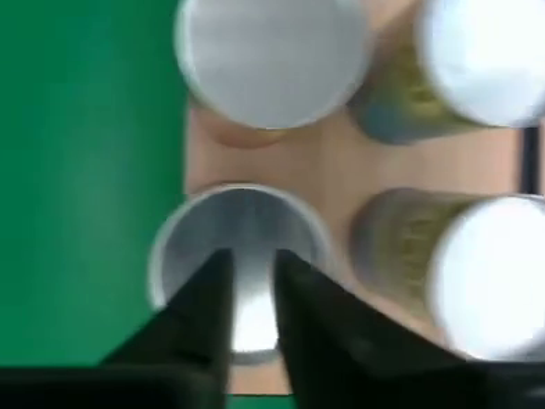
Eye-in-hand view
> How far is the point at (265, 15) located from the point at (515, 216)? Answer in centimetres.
12.4 centimetres
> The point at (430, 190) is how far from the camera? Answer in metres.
0.283 metres
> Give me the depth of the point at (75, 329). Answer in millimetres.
297 millimetres
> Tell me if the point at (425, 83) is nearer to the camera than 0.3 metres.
yes
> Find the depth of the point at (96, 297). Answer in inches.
11.7 inches
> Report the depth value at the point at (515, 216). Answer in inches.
7.4 inches
